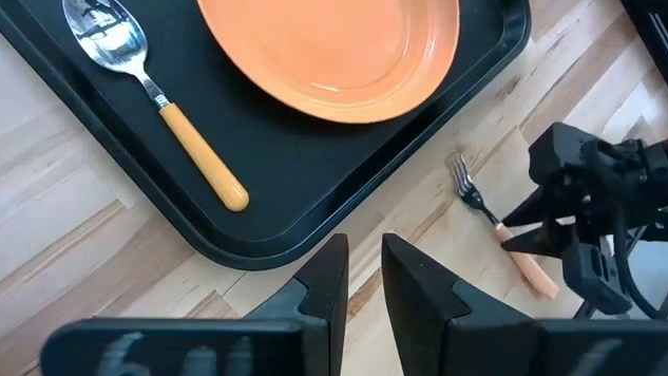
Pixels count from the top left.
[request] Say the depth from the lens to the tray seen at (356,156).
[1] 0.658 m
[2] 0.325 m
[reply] 2
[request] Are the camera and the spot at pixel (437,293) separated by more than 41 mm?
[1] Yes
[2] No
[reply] 1
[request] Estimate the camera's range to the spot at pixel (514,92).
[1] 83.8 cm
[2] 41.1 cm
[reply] 2
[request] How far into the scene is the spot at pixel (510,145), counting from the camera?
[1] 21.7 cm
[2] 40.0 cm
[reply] 2
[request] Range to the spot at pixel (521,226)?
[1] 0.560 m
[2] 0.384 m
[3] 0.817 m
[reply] 2
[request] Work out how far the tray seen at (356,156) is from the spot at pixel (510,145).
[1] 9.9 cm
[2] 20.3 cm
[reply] 2
